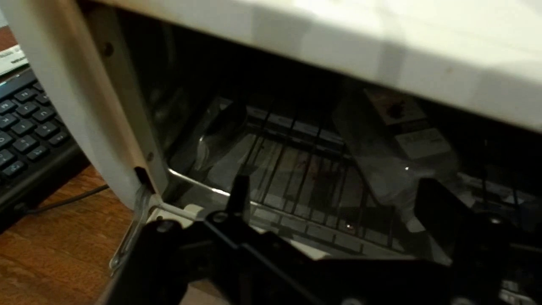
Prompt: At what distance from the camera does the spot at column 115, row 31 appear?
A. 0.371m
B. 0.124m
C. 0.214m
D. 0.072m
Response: B. 0.124m

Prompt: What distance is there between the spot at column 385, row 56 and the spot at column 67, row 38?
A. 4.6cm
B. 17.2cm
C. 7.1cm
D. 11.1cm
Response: D. 11.1cm

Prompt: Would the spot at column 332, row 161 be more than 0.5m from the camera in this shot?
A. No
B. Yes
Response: A. No

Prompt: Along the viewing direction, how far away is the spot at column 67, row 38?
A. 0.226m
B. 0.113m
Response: B. 0.113m

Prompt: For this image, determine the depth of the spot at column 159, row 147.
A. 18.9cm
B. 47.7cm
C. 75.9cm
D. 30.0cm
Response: A. 18.9cm

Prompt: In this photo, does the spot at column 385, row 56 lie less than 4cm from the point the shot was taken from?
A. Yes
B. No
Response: B. No

